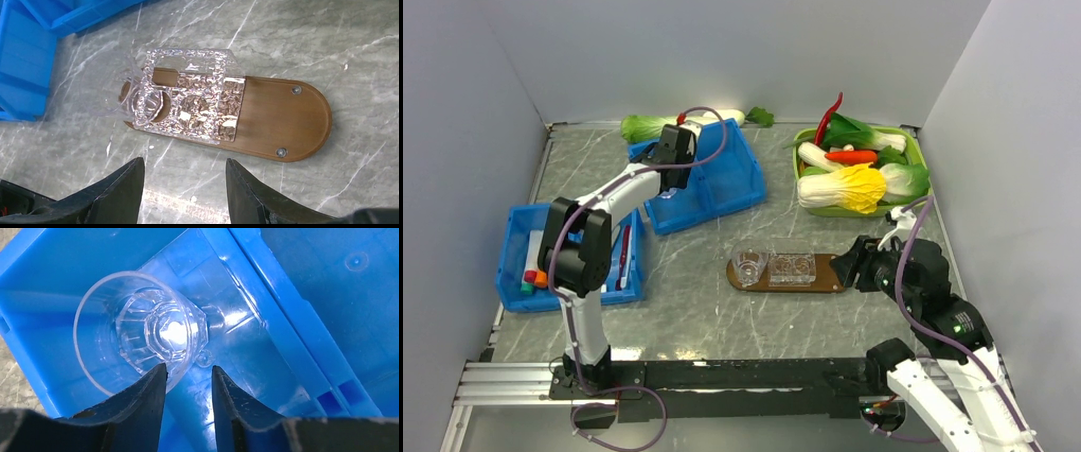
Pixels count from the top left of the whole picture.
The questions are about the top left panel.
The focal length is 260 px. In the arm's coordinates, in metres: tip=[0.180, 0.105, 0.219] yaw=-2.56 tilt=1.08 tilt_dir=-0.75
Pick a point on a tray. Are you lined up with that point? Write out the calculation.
Tray: at (287, 119)
Going straight down, the gripper lands at: (258, 168)
Offset right in the picture ≈ 0.041 m
Offset up in the picture ≈ 0.057 m
Picture right, in the arm's axes = (cos(yaw), sin(yaw)) = (cos(-2.56), sin(-2.56)) = (-0.836, -0.549)
Picture up, in the arm's axes = (-sin(yaw), cos(yaw)) = (0.549, -0.836)
Move = offset right · picture right + offset up · picture up = 0.041 · (-0.836, -0.549) + 0.057 · (0.549, -0.836) = (-0.003, -0.070) m
Goal = tip + move = (0.180, 0.105) + (-0.003, -0.070) = (0.177, 0.035) m
Distance to move = √((-0.003)² + (-0.070)²) = 0.070 m
Lined up (within 0.02 m)? 0.070 ≥ 0.02, so no
